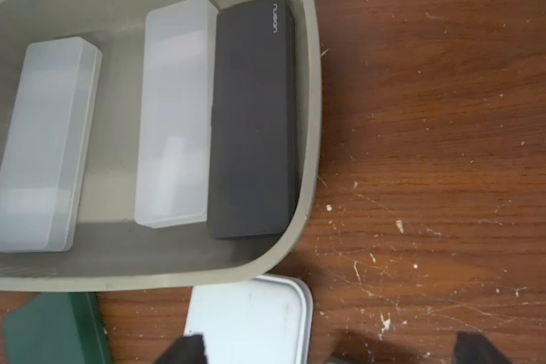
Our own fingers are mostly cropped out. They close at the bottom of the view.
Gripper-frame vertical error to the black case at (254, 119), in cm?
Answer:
2.3 centimetres down
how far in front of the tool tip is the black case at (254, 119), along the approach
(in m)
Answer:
0.215 metres
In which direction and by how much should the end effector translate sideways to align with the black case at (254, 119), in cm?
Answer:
4.8 centimetres to the left
